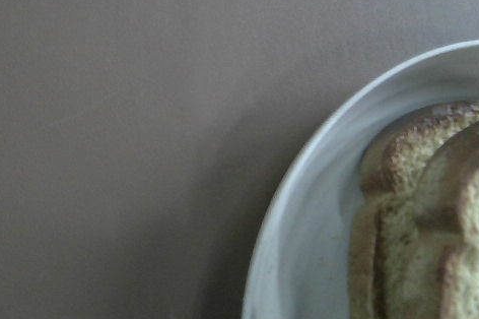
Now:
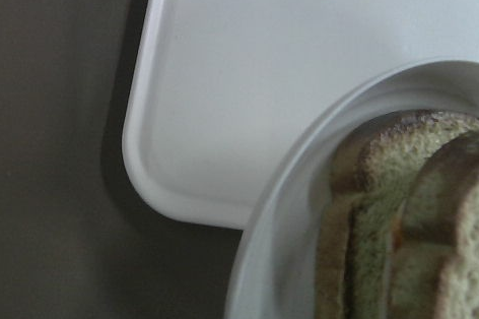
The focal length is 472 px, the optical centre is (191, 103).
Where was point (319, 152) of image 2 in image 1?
moved
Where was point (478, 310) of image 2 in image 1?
moved
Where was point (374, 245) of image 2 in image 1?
moved
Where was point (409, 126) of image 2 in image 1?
moved
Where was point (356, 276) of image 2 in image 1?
moved
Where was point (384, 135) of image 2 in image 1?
moved
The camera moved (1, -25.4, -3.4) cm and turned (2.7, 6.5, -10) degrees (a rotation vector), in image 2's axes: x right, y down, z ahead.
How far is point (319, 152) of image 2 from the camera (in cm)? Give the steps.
Same point in image 1: it moved, so can't triangulate
Depth by eye ≈ 17.5 cm
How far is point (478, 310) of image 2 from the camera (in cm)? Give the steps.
Same point in image 1: it moved, so can't triangulate
Depth by eye ≈ 12.7 cm
